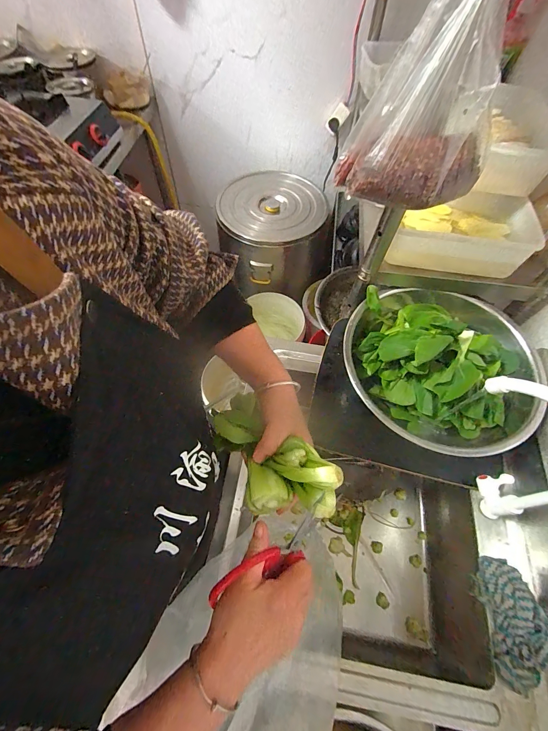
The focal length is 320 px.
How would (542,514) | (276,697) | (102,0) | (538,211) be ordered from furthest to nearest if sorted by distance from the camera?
1. (102,0)
2. (538,211)
3. (542,514)
4. (276,697)

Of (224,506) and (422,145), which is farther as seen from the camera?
(224,506)

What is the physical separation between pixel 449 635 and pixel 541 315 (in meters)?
0.683

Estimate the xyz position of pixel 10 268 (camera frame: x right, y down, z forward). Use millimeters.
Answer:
(-143, -52, 167)

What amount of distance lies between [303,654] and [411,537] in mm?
394

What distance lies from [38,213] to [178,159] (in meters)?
1.578

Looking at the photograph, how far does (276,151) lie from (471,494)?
147.8 cm

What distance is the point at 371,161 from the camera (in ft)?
1.438

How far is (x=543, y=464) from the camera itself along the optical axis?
0.582 meters

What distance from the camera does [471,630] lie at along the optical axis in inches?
25.04

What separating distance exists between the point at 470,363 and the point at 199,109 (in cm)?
142.5

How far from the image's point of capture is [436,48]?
1.203 ft

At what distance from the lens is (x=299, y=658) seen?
469 mm

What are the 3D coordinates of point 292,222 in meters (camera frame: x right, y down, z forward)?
(0.069, -0.582, 1.326)

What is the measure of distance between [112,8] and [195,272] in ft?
4.698

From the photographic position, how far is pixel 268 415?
0.374 m

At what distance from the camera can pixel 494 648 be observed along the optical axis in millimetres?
490

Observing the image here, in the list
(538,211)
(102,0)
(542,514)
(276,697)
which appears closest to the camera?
(276,697)

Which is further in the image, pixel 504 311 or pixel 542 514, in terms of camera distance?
pixel 504 311

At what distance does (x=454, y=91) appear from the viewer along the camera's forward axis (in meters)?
0.387

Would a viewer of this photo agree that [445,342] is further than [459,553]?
No

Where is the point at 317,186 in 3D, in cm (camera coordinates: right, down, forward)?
(18.9, -79.3, 145.0)

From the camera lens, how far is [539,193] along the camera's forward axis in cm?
66.0
